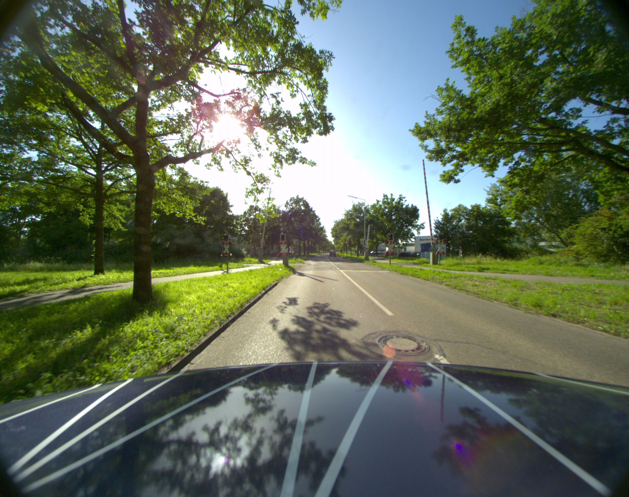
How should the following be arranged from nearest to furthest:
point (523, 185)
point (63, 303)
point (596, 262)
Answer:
point (63, 303) → point (523, 185) → point (596, 262)

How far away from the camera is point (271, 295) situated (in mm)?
8235

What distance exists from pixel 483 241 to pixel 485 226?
9.14 feet

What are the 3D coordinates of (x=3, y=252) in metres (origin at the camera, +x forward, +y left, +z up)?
(30.03, 42.46, -0.28)

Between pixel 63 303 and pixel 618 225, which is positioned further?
pixel 618 225

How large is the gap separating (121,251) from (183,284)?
102 ft

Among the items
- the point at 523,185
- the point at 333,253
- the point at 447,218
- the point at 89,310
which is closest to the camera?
the point at 89,310

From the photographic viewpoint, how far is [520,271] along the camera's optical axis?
1379 centimetres

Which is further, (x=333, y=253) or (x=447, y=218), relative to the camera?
(x=333, y=253)

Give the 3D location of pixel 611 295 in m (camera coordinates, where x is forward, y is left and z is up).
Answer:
(6.95, -9.31, -1.39)

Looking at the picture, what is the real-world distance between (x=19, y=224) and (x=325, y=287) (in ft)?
176

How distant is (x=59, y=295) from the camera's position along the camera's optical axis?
25.6 ft

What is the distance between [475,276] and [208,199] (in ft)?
120

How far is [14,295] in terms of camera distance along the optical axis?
720cm

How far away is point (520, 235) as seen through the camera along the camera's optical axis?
113ft

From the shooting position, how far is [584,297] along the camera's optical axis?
6565 millimetres

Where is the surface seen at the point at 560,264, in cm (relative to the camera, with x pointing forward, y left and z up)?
(1725, -1909, -105)

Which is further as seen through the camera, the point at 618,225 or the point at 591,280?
the point at 618,225

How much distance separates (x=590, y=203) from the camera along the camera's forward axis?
31.5 metres

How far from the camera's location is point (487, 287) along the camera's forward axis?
8612mm

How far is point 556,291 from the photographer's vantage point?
294 inches

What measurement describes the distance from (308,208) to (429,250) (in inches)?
1035

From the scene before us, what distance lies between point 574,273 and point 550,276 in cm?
187
